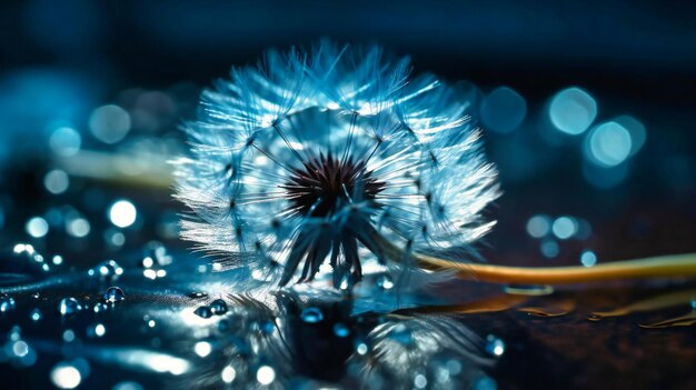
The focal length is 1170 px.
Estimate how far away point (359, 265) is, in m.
0.159
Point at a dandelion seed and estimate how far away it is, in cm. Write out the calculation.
Pixel: (334, 167)
Opposite edges: (176, 171), (491, 167)
Span in the image = sqrt((491 - 176)^2 + (171 - 167)^2) = 315 px
Actual span: about 4.4 cm
Distance = focal length * actual span / span in the image = 1170 * 4.4 / 315 = 16.3 cm
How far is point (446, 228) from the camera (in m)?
0.162
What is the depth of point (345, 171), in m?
0.163
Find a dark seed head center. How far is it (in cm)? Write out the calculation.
Pixel: (329, 185)
Opposite edges: (287, 191), (383, 182)
Span in the image = sqrt((383 - 287)^2 + (191 - 182)^2) = 96 px
Actual span: about 1.3 cm
Distance = focal length * actual span / span in the image = 1170 * 1.3 / 96 = 15.8 cm
